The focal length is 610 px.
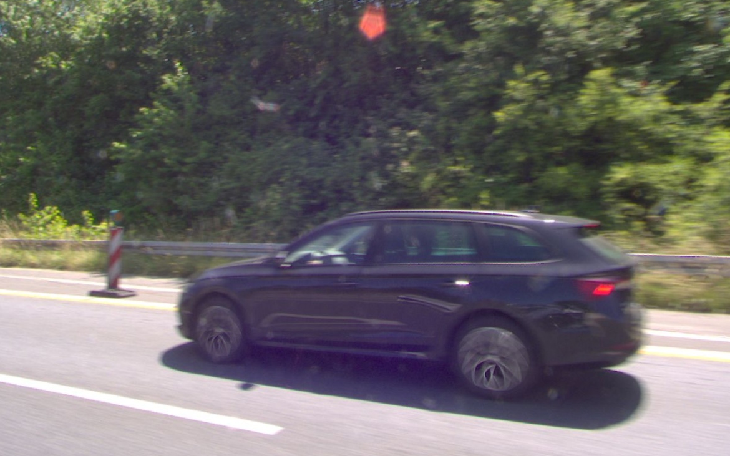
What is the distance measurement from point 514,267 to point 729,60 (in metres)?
11.0

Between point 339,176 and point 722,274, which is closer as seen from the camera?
point 722,274

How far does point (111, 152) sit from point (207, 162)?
18.3ft

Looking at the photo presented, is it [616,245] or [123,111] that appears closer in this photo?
[616,245]

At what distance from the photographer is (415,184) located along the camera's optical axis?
47.8ft

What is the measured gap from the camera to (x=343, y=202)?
1539 cm

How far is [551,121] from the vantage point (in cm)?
1301

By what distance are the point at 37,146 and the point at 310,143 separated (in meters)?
14.5

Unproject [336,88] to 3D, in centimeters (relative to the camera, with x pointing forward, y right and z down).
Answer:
(1887, -89, -415)

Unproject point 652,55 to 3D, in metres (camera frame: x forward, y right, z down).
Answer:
(14.57, 6.66, -3.85)

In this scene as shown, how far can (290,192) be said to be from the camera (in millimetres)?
15524

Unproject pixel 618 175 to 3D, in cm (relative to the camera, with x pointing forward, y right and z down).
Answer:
(1190, 477, -96)

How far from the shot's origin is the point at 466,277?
5.07 metres

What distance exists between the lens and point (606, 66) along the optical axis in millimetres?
14335

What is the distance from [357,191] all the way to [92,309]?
6.95m

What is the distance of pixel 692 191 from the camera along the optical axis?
12.8 metres

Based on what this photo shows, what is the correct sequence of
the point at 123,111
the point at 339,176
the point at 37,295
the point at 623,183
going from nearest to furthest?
the point at 37,295, the point at 623,183, the point at 339,176, the point at 123,111

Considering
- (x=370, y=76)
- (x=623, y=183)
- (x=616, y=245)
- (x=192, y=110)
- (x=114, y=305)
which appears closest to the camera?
(x=616, y=245)

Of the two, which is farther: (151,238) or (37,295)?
(151,238)

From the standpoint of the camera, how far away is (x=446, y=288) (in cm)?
503

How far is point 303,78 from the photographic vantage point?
21970mm

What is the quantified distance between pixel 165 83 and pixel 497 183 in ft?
47.2

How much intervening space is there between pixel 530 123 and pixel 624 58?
3.36 metres
